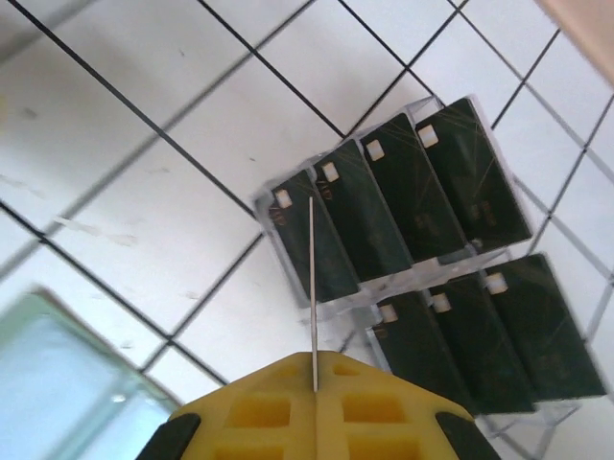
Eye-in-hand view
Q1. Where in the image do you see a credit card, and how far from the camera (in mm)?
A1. <335, 267>, 241 mm

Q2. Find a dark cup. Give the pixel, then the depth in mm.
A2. This photo doesn't show any dark cup.

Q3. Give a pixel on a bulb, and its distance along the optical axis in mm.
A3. I can't answer that: there isn't a bulb in the photo.

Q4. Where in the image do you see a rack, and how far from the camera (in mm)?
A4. <345, 305>, 286 mm

